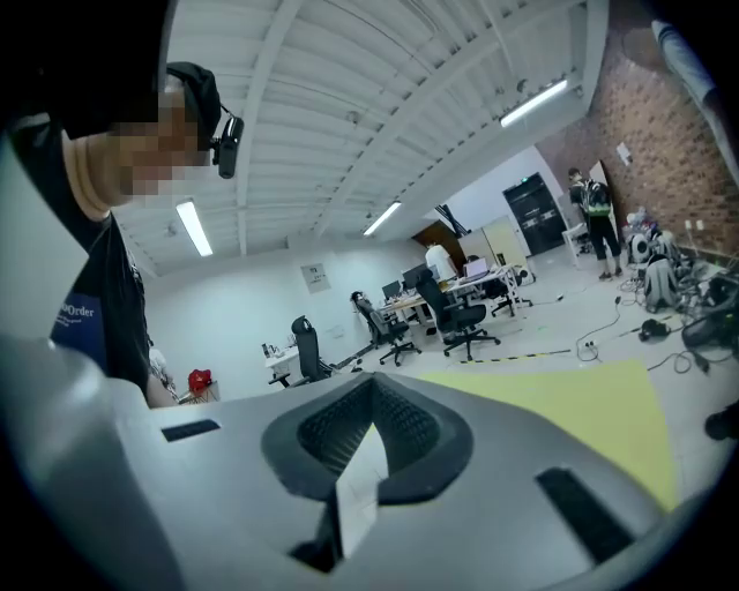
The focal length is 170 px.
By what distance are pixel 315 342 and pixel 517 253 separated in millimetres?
5384

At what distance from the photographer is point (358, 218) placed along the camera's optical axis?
3.862 metres

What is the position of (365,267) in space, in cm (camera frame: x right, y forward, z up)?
(-13.9, 423.6, 56.8)

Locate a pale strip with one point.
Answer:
(359, 478)

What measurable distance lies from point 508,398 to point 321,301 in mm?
3342

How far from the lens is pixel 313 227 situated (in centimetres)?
350.3

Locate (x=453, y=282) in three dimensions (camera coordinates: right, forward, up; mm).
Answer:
(1440, 2898, 143)

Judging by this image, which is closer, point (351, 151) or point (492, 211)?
point (351, 151)

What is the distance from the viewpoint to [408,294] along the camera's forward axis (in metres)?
3.251

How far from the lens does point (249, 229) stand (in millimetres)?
2570

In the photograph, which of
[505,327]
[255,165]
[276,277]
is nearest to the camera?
[255,165]

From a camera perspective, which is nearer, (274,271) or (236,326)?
(236,326)

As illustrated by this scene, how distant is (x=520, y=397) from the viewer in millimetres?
245

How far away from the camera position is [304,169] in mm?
1900

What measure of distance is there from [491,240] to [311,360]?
5505 millimetres

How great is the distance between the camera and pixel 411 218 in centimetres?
410.4

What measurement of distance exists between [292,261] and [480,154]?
4.080 m

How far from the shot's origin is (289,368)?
2.395 meters
